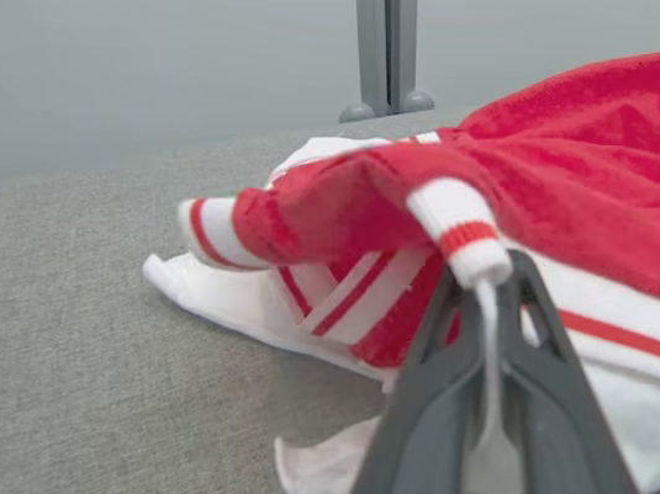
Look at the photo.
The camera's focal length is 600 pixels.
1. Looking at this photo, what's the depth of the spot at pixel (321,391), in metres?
approximately 0.203 metres
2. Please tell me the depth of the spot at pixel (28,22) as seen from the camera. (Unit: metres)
approximately 0.565 metres
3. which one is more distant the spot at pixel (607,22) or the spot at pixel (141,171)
the spot at pixel (607,22)
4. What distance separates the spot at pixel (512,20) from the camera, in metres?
approximately 0.661 metres
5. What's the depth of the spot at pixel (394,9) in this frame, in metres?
approximately 0.633 metres
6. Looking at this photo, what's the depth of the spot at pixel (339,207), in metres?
approximately 0.127 metres
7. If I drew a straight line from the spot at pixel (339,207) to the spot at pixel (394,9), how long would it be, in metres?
approximately 0.563 metres
